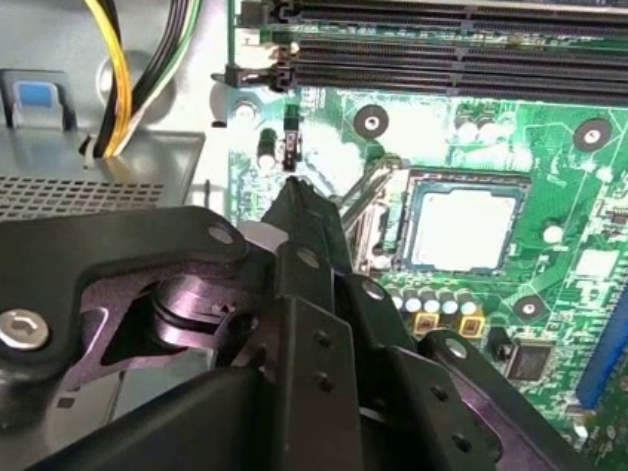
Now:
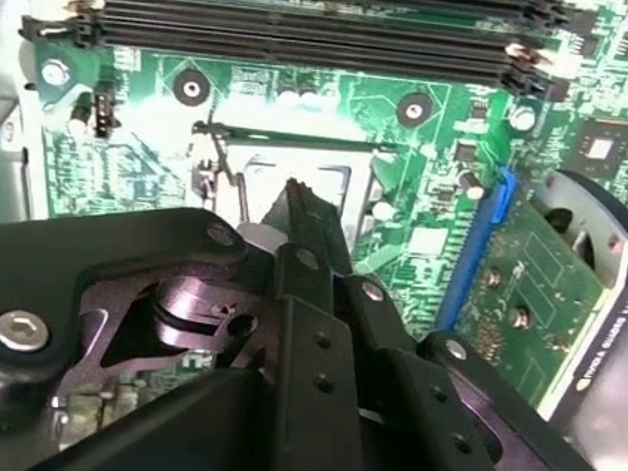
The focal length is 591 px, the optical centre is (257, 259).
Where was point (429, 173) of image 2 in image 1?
[604, 196]
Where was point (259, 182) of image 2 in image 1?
[432, 209]
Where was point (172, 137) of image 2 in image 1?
[349, 168]
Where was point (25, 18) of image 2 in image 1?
[229, 66]
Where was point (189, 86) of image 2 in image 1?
[369, 120]
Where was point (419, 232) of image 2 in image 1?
[588, 254]
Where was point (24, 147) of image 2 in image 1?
[207, 180]
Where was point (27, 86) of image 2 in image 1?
[214, 124]
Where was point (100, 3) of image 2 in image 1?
[295, 49]
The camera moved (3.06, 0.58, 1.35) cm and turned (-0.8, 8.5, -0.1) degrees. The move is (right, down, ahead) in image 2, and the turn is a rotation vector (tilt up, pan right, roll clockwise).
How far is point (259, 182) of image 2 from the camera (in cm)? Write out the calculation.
In image 1: (432, 209)
Lens distortion: small
Without the rotation = (432, 209) rotated by (0.8, -8.5, 0.1) degrees = (340, 203)
Parallax in x = 340 - 259 = 81 px
Pixels from centre = 340 - 257 = 83 px
Depth = (focal length × move right - pixels from centre × move ahead) / parallax = (591 × 3.06 - 83 × 1.35) / 81 = (1808.46 - 112.05) / 81 = 1696.41 / 81 = 20.9 cm
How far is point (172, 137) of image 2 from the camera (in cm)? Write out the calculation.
In image 1: (349, 168)
Lens distortion: small
Without the rotation = (349, 168) rotated by (0.8, -8.5, 0.1) degrees = (261, 161)
Parallax in x = 261 - 172 = 89 px
Pixels from centre = 261 - 257 = 4 px
Depth = (focal length × move right - pixels from centre × move ahead) / parallax = (591 × 3.06 - 4 × 1.35) / 89 = (1808.46 - 5.4) / 89 = 1803.06 / 89 = 20.3 cm
